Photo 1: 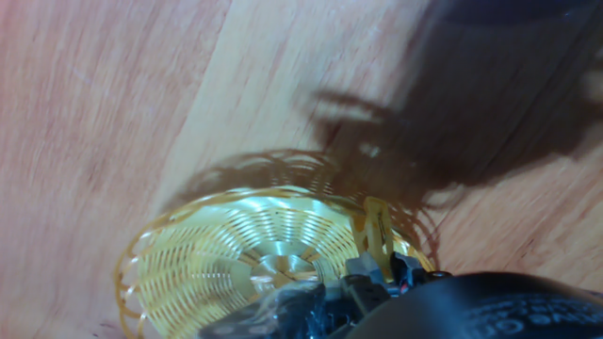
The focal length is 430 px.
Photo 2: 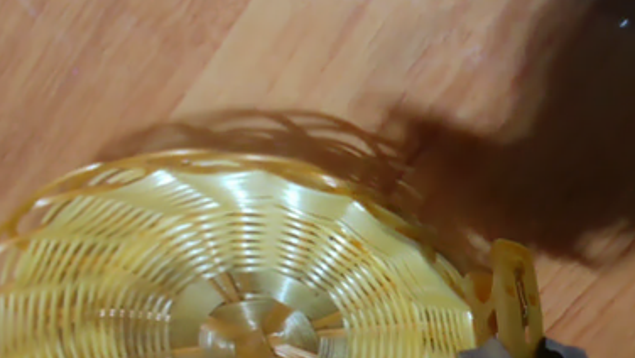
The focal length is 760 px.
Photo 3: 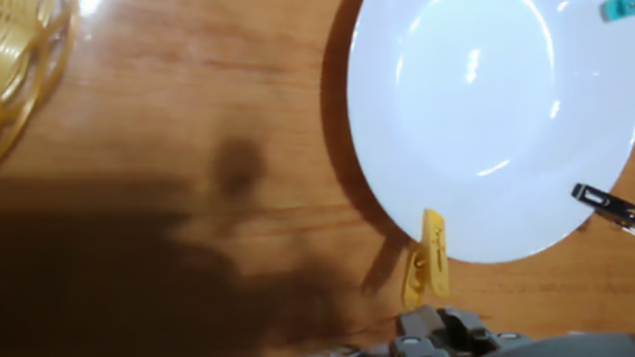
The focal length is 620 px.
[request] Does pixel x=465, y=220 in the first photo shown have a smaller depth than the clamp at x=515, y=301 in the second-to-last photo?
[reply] no
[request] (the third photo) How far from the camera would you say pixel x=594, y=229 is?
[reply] approx. 43.3 cm
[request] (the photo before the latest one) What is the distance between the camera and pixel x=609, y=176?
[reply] approx. 28.5 cm
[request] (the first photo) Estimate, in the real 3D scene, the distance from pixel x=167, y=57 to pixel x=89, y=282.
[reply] approx. 21.8 cm
